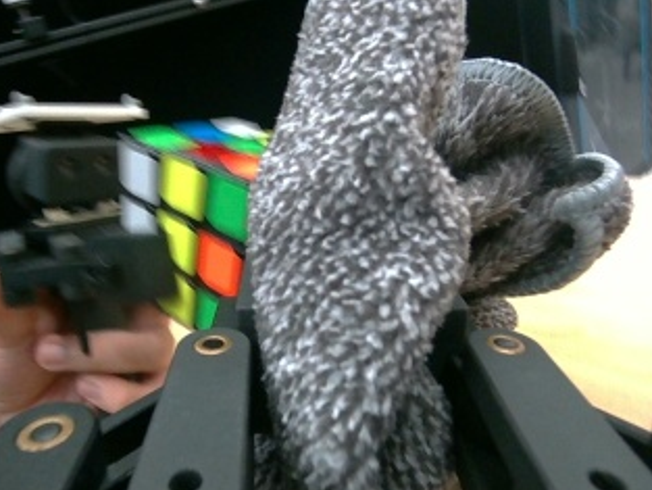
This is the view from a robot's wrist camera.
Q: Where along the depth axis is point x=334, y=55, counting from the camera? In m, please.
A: 0.075 m.
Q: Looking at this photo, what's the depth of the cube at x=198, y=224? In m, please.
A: 0.133 m.
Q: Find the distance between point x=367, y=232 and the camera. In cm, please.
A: 6.8 cm.
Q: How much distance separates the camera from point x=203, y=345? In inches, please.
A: 2.9 in.
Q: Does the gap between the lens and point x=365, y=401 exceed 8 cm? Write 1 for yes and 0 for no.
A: 0
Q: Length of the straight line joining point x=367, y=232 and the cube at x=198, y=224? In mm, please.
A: 79 mm.
